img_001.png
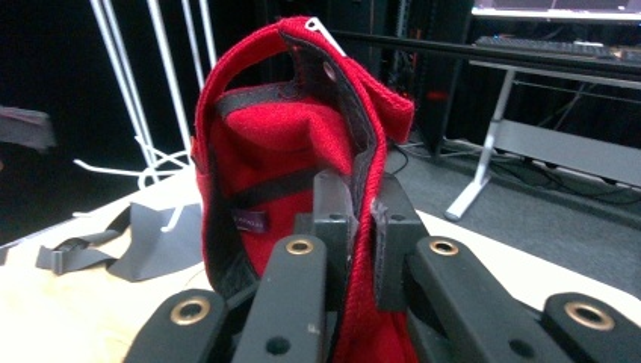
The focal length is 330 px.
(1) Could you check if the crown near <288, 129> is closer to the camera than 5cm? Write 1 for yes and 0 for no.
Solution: 0
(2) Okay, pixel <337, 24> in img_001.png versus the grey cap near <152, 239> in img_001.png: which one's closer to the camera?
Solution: The grey cap near <152, 239> in img_001.png.
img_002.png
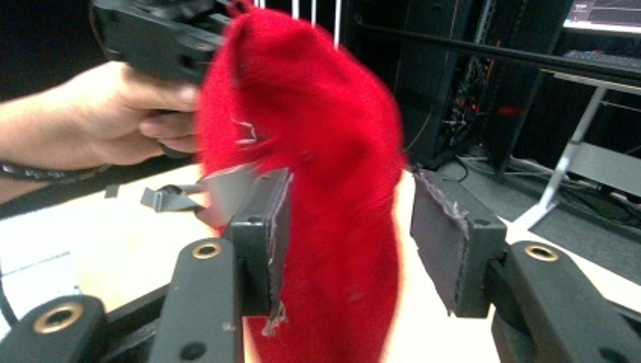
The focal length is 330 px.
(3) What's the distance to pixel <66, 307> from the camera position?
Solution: Around 5cm.
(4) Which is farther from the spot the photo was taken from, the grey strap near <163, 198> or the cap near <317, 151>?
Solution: The grey strap.
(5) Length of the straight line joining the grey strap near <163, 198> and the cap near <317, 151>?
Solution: Around 51cm.
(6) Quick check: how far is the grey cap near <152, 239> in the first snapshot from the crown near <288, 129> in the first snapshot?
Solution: Around 44cm.
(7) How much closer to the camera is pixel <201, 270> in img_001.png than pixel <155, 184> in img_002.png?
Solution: 14cm.
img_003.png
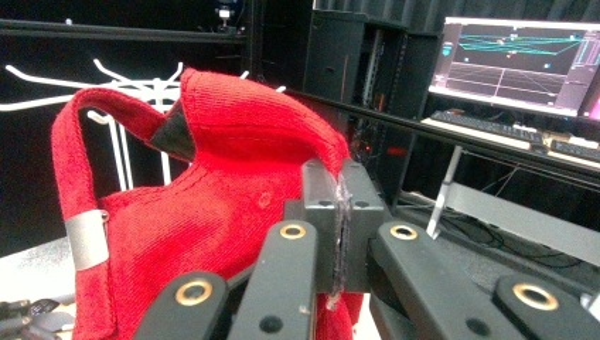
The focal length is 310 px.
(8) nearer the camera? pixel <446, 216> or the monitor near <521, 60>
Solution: The monitor near <521, 60>.
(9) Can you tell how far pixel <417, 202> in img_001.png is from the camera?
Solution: Around 169cm.
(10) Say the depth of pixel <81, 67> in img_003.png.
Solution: Around 102cm.
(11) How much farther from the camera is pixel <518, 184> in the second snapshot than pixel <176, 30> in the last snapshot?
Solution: 67cm.
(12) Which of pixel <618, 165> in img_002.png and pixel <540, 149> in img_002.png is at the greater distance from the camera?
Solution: Pixel <540, 149> in img_002.png.
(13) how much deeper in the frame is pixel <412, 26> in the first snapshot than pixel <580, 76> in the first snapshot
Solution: Around 99cm.
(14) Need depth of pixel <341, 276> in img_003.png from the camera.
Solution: Around 9cm.
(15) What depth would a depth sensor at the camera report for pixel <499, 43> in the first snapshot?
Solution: Around 130cm.
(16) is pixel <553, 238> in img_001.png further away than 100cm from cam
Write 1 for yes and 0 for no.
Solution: 1
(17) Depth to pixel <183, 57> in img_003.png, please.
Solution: Around 129cm.
